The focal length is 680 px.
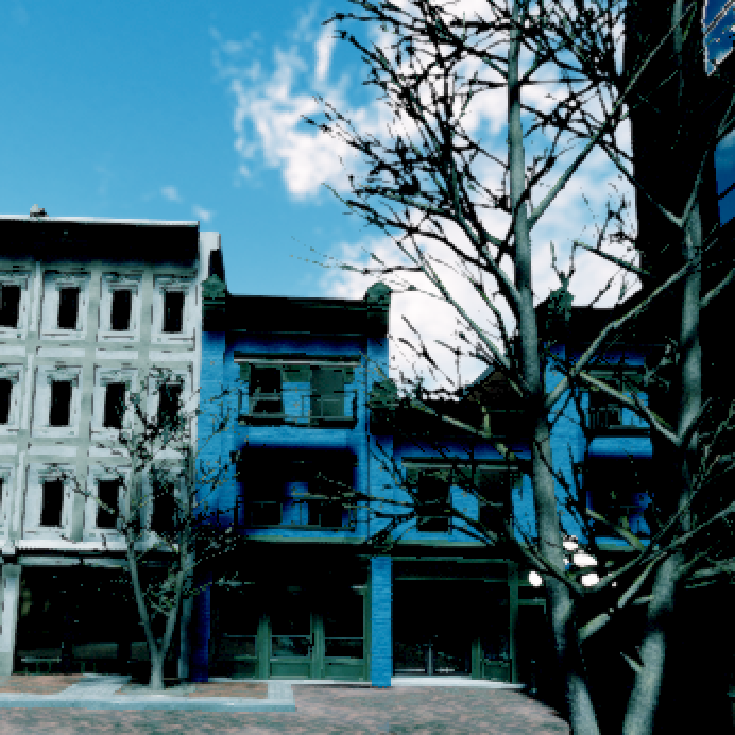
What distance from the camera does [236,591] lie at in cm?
1817

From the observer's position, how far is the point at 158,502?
749 inches

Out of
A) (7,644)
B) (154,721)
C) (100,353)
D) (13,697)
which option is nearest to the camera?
(154,721)

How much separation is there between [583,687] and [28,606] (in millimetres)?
16883

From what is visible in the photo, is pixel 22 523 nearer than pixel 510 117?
No

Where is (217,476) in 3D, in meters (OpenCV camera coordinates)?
(-3.99, 2.96, 17.37)

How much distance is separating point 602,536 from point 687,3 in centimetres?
1245

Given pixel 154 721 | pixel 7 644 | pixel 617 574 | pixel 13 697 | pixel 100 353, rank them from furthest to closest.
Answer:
pixel 100 353, pixel 7 644, pixel 13 697, pixel 154 721, pixel 617 574

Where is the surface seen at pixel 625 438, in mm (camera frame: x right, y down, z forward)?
(7585, 2321, 21294)

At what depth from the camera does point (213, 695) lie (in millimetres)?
15254

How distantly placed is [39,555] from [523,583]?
13.8 meters

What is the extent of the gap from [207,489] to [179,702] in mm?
6119

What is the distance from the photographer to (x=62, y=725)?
12030 millimetres

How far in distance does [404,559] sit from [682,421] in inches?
530

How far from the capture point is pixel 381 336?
20.9 metres

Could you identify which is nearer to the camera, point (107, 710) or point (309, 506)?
point (107, 710)

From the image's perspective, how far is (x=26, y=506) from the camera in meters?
18.4

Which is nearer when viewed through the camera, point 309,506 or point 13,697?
point 13,697

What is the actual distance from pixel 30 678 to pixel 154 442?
7.23 m

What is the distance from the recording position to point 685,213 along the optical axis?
699 centimetres

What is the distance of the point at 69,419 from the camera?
1937 centimetres

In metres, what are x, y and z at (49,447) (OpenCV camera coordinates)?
(-9.38, 2.39, 18.92)

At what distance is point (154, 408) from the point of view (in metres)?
19.8
